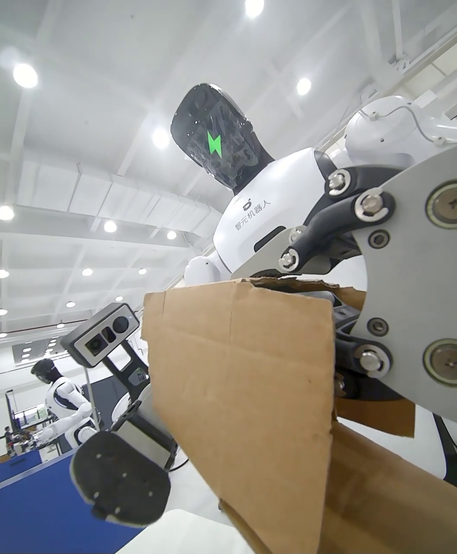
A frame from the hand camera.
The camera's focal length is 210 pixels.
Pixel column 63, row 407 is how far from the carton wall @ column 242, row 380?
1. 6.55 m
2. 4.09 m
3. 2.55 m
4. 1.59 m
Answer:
3
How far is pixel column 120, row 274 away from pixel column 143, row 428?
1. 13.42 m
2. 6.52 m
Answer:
2
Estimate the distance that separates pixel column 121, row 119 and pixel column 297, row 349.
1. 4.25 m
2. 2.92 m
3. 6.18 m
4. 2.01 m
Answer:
1
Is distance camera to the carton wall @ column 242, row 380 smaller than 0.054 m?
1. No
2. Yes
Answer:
1
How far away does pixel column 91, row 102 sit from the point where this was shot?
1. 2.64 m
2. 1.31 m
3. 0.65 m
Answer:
1
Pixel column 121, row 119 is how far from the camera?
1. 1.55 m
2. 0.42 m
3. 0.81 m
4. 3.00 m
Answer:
4
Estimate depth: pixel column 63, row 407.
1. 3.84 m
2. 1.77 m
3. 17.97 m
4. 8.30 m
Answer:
2
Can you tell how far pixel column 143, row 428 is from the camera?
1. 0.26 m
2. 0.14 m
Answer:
2
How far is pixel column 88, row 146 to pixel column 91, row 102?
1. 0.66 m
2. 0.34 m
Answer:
1
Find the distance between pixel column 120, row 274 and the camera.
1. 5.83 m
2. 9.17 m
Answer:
1
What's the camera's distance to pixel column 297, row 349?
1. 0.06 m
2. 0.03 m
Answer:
1
